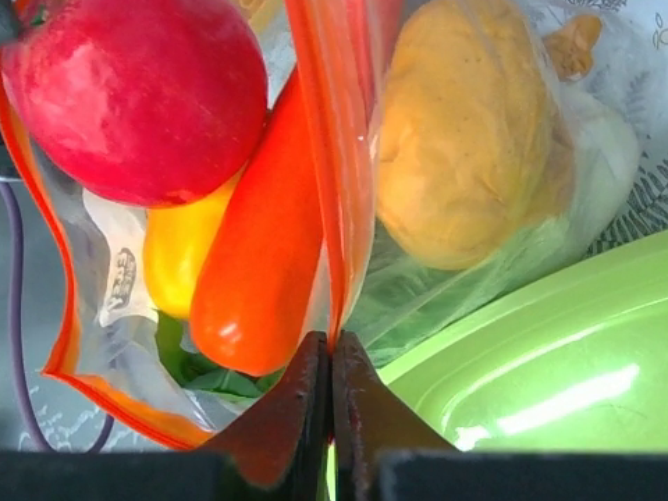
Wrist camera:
Depth to the spot at pixel (518, 162), please. Answer: Depth: 18.9 cm.
Depth to the spot at pixel (578, 330), please. Answer: Depth: 32.4 cm.
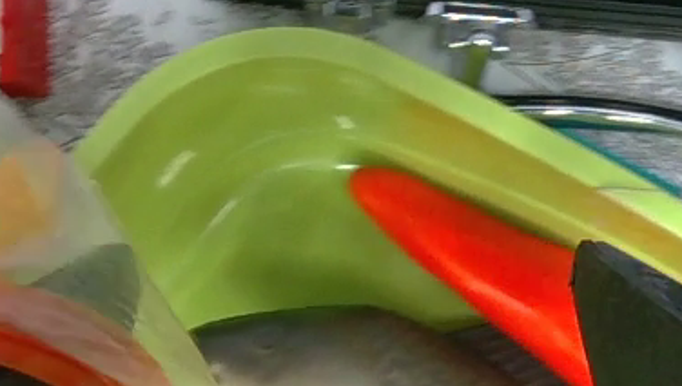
Depth to the spot at pixel (590, 140), please. Answer: Depth: 28.1 cm.
Depth to the spot at pixel (612, 366), please. Answer: Depth: 12.7 cm.
